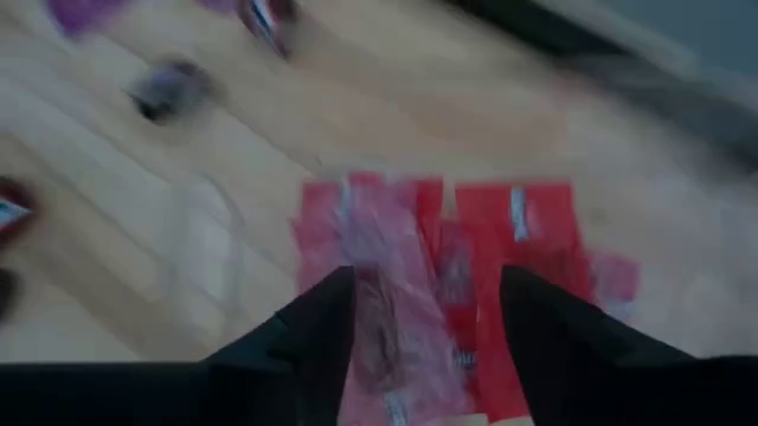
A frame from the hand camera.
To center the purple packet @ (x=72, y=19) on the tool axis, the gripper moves 22 centimeters to the left and 9 centimeters up.
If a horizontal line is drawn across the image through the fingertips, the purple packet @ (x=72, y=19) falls above it.
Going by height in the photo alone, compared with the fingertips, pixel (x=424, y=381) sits lower.
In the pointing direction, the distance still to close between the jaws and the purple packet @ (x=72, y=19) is 20 centimeters.
